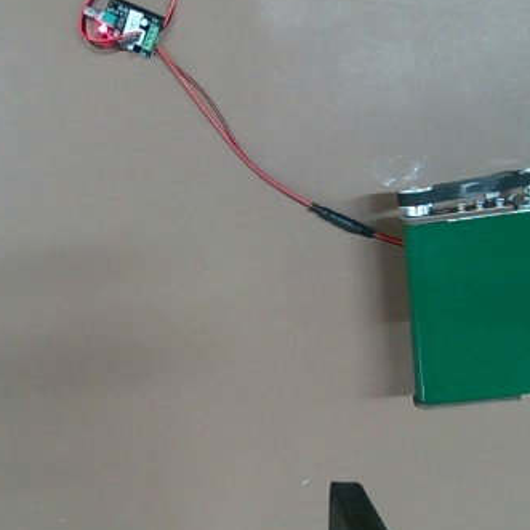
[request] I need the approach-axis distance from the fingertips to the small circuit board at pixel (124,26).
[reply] About 37.4 cm
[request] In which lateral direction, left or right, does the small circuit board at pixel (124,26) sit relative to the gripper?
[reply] Left
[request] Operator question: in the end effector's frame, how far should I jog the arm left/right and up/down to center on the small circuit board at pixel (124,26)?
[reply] 4.5 cm to the left, then 22.9 cm up
